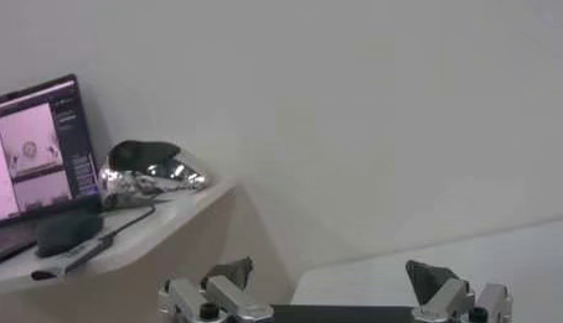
Given 0.3 m, is the surface at x=222, y=36 nearer the camera than that? True or false? false
What's the distance to the laptop @ x=4, y=154 from the camera position? Use metres. Use a full sentence. Measured from the camera, the laptop @ x=4, y=154 is 0.839 m away.
I'm trying to tell which is farther from the camera, the surface at x=264, y=256 or the surface at x=500, y=61. Use a full sentence. Of the surface at x=264, y=256 and the surface at x=500, y=61, the camera is farther from the surface at x=264, y=256.
How far is the laptop @ x=4, y=154 to the surface at x=55, y=293? Use metres. Use a full sentence. The distance from the laptop @ x=4, y=154 to the surface at x=55, y=293 is 0.320 m.
Does the surface at x=481, y=261 sit beyond the 0.92 m mark from the camera? True or false? false
